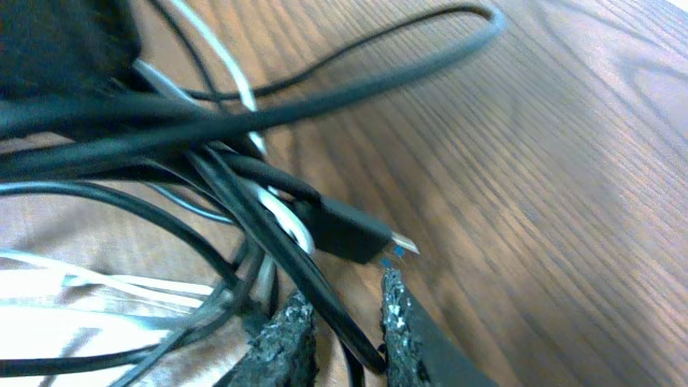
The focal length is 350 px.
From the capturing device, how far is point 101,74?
0.048 metres

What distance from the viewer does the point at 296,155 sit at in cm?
18.8

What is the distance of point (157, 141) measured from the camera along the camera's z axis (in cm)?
5.3

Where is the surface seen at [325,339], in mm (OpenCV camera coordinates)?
(-6, 60, 142)

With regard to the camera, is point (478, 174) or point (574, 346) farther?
point (478, 174)

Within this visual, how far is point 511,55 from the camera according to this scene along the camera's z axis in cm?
24.0

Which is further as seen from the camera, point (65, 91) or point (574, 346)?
point (574, 346)

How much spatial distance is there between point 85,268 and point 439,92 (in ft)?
0.683

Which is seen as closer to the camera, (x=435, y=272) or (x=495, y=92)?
(x=435, y=272)

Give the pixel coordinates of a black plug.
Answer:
(349, 232)

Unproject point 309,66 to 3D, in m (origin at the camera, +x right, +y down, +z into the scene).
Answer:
(-0.020, -0.080, 0.223)

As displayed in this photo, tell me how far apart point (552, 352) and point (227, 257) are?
0.146m

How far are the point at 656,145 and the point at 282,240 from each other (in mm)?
243

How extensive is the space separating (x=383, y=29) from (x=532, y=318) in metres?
0.202

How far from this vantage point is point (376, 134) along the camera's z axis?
0.647 ft

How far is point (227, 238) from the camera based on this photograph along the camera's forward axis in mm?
162

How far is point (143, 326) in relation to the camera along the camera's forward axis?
0.459 ft

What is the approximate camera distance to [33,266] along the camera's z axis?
15.1cm
